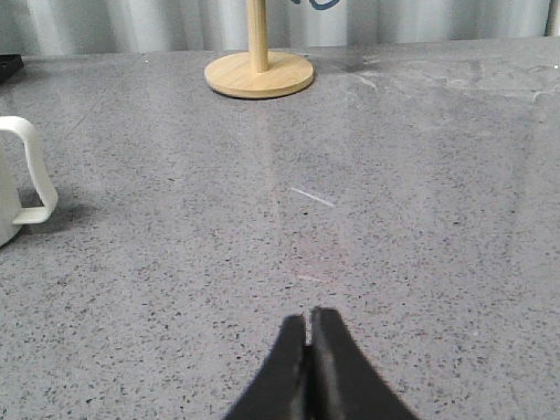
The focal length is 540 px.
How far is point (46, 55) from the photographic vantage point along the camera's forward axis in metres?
0.776

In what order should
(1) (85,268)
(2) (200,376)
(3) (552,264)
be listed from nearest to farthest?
(2) (200,376) → (3) (552,264) → (1) (85,268)

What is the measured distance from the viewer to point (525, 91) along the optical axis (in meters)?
0.574

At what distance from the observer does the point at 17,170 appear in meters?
0.483

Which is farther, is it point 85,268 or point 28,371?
point 85,268

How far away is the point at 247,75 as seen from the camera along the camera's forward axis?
62.3cm

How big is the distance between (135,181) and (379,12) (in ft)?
1.518

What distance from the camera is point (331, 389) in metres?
0.083

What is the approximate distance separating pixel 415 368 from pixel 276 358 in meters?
0.202

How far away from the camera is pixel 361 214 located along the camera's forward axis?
15.47 inches

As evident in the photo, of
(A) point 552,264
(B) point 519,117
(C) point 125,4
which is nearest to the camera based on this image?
(A) point 552,264

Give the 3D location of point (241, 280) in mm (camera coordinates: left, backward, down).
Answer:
(24, -341, 44)

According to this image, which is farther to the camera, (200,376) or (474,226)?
(474,226)

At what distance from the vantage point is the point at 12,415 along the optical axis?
0.881ft

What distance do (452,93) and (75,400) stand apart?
0.472 m

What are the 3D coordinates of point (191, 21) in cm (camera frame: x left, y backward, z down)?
(11.9, -74.6, -25.6)

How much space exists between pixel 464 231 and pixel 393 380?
0.140 m

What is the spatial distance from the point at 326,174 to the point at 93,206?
18.4cm

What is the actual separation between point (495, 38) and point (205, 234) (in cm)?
57.7

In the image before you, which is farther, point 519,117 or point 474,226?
point 519,117

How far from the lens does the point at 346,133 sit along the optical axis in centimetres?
51.1

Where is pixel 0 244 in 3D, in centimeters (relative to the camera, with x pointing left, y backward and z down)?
(19.0, -38.4, 2.4)

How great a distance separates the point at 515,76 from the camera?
0.610 m
